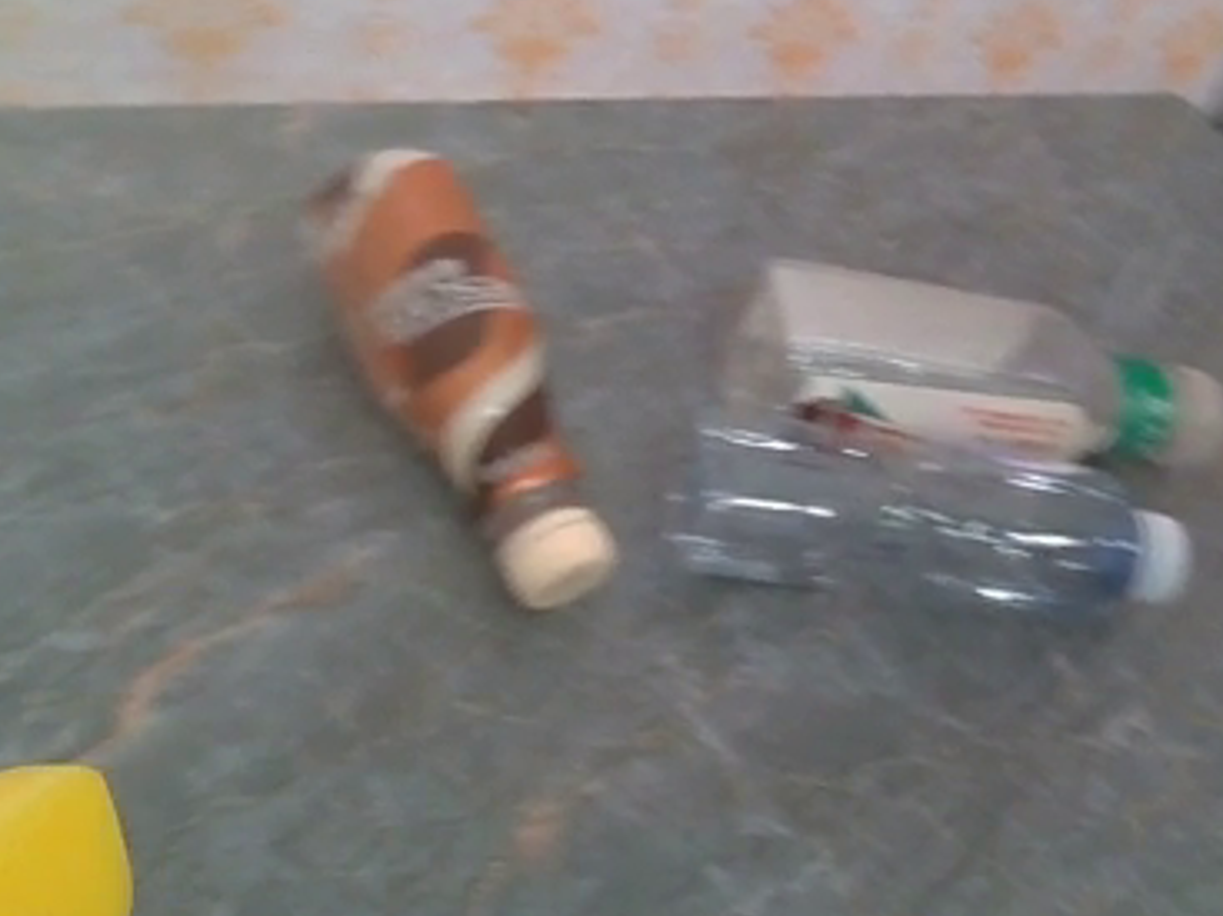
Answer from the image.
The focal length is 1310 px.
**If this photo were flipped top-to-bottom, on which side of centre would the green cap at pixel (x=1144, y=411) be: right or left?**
right

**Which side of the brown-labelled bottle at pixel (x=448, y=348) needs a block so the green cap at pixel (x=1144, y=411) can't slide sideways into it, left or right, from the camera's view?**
right

